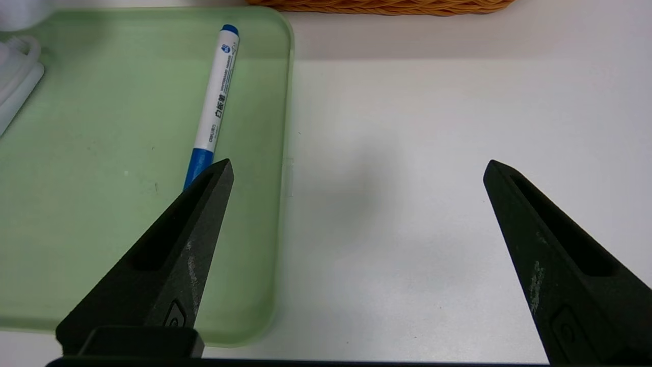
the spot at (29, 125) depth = 0.29 meters
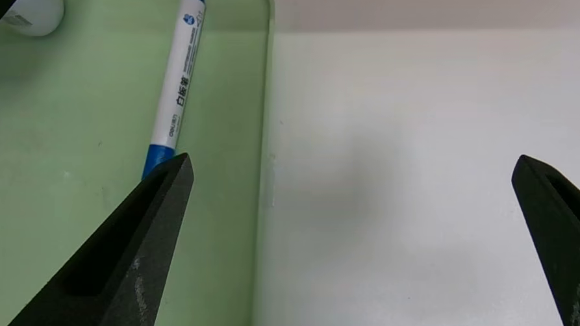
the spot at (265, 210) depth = 0.27 meters
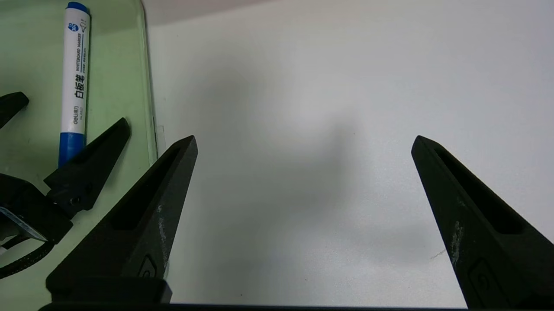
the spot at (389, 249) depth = 0.20 meters
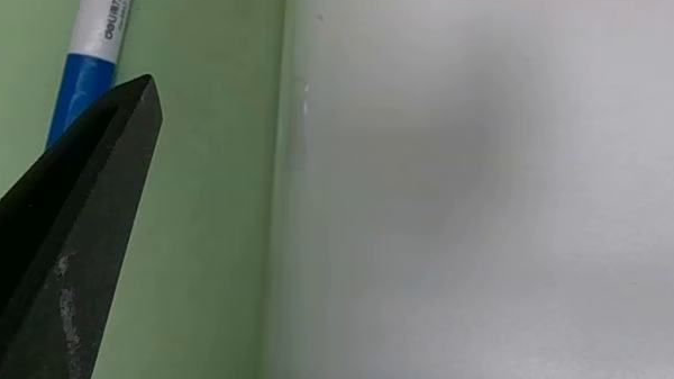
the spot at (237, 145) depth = 0.25 meters
